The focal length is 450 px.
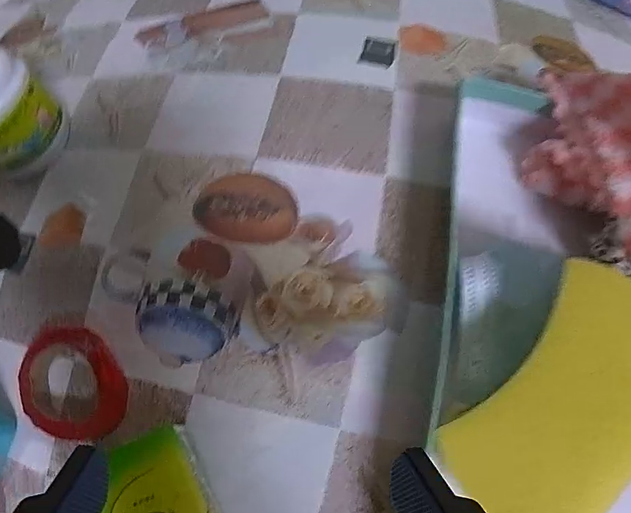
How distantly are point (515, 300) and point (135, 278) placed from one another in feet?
0.568

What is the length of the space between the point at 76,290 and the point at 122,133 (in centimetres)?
10.0

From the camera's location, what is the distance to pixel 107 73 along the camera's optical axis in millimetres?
267

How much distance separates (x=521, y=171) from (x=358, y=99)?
0.095m

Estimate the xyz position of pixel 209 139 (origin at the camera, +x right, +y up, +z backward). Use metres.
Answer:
(-0.056, 0.065, -0.237)

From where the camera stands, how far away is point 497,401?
14.1 cm

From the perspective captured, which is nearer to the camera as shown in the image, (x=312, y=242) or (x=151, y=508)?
(x=151, y=508)

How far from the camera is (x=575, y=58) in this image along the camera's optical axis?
25.5 centimetres

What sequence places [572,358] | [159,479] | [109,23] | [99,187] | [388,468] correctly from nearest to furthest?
[572,358], [159,479], [388,468], [99,187], [109,23]

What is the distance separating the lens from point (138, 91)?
25.7cm

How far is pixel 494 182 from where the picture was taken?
8.51 inches

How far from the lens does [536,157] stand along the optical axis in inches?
8.09

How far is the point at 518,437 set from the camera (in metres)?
0.133

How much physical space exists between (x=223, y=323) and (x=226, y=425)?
0.046 m

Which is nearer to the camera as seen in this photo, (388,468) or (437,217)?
(388,468)

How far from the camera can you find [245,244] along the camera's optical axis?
21.2cm

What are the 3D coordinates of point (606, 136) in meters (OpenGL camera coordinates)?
(0.137, 0.061, -0.174)

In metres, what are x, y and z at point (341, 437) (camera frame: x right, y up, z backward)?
(0.013, -0.075, -0.178)

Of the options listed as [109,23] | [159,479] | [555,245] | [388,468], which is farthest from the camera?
[109,23]

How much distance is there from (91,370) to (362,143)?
0.584 feet

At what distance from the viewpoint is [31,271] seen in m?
0.214

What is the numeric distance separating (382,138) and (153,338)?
6.04 inches

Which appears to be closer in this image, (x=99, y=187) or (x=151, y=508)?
(x=151, y=508)
